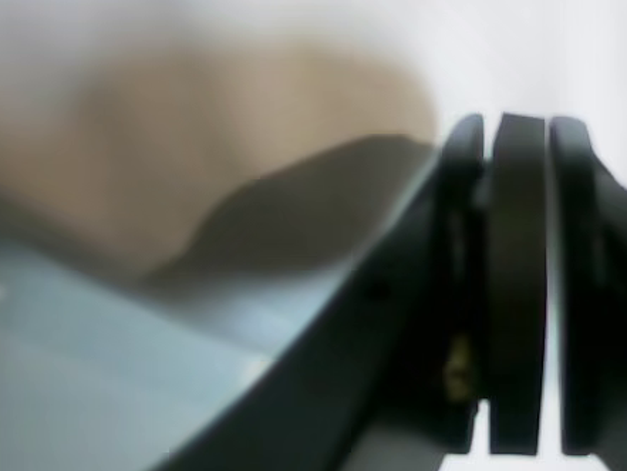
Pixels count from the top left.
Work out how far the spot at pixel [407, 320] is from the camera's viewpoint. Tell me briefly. I'd estimate 0.081 metres.
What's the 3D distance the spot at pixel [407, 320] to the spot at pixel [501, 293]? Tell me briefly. Best guess: 0.015 metres.
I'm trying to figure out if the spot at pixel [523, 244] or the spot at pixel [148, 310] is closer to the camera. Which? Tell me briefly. The spot at pixel [523, 244] sits closer.
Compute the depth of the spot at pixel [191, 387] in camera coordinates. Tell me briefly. It's roughly 0.188 metres from the lens.
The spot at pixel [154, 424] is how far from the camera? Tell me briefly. Roughly 0.186 metres.
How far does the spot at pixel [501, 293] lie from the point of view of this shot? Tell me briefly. I'd estimate 0.089 metres.
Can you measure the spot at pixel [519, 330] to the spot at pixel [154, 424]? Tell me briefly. Close to 0.117 metres.
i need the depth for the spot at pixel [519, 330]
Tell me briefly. Its depth is about 0.088 metres.
